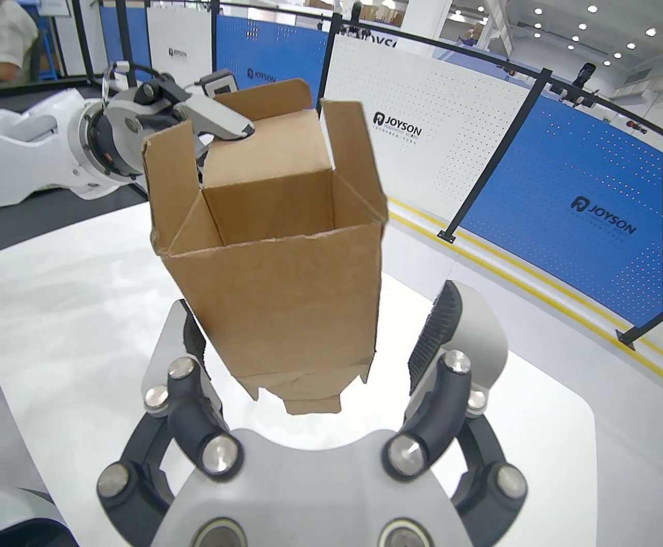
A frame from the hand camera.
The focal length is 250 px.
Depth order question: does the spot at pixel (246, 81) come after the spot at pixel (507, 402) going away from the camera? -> Yes
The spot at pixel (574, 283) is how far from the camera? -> 162 cm
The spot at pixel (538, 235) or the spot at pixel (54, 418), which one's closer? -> The spot at pixel (54, 418)
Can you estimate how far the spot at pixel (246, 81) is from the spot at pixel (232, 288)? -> 249 cm
